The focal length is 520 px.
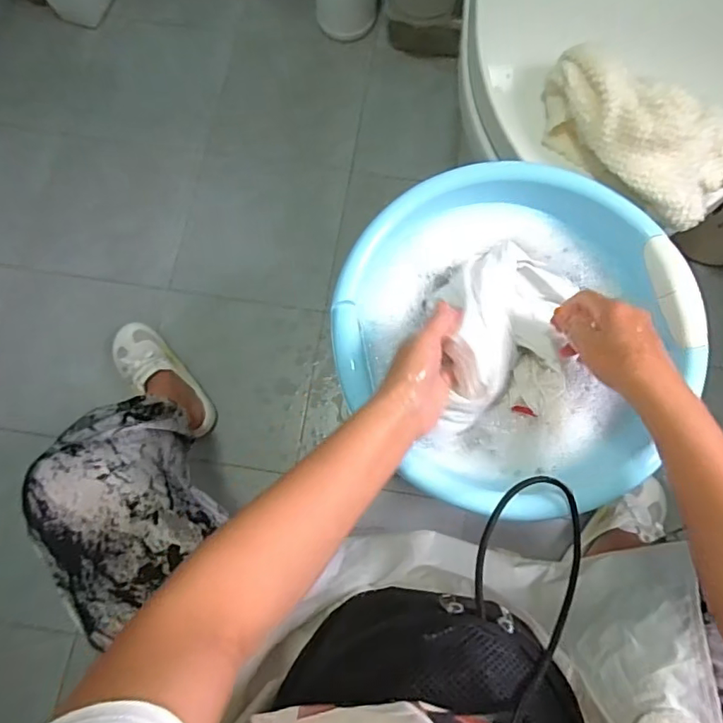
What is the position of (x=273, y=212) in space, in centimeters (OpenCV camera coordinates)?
(-17.4, -30.1, 104.3)

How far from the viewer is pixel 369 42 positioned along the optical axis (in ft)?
3.640

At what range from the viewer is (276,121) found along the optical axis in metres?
1.068

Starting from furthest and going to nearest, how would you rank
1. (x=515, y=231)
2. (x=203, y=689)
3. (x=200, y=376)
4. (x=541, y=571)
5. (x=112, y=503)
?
(x=200, y=376) > (x=541, y=571) > (x=515, y=231) > (x=112, y=503) > (x=203, y=689)

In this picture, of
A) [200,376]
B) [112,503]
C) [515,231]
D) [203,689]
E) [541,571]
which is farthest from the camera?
[200,376]

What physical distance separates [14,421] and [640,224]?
3.439ft

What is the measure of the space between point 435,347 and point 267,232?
698 millimetres

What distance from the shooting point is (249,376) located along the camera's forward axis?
0.988 metres

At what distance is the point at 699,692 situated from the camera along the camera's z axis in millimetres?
400

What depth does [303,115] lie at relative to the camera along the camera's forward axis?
107.5cm

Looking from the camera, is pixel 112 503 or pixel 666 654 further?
pixel 112 503

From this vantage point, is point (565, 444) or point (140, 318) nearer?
point (565, 444)

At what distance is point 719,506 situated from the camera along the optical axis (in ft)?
1.151

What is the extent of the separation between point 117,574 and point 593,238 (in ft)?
1.845

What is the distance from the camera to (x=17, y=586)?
3.271 feet

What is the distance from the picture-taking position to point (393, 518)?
2.473 ft

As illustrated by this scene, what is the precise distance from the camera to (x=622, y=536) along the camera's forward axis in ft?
2.532

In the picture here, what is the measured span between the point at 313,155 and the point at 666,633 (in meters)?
0.979

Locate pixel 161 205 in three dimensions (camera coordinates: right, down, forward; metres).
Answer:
(-0.397, -0.313, 1.047)

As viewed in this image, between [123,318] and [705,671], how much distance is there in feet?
3.294

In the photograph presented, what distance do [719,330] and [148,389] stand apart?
1.003 m

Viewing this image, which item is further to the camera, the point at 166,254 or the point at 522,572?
the point at 166,254

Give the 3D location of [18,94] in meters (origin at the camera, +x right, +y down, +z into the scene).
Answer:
(-0.715, -0.561, 1.102)
